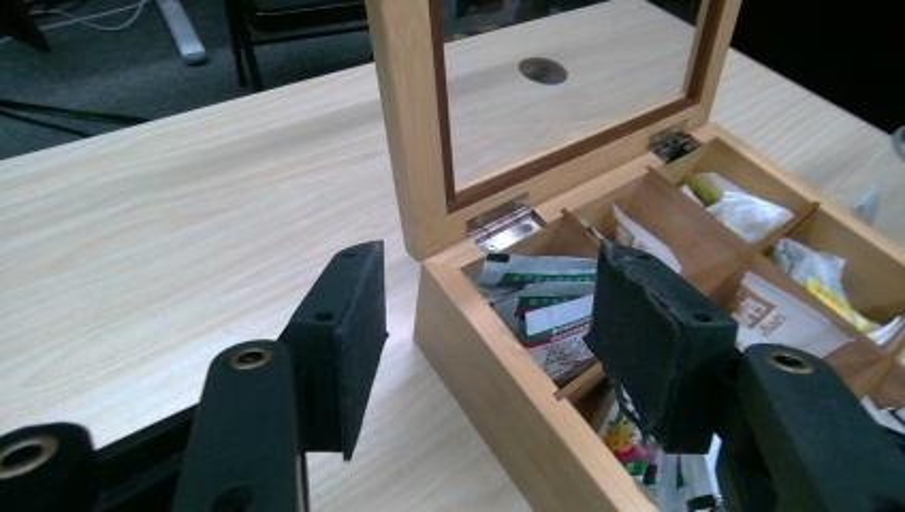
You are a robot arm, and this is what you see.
**With pixel rows counted downward from the top edge, which has the larger row number, the lid or the hinge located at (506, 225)?**
the hinge

**Reading the image from its top edge downward, does the lid come before the hinge?**
yes

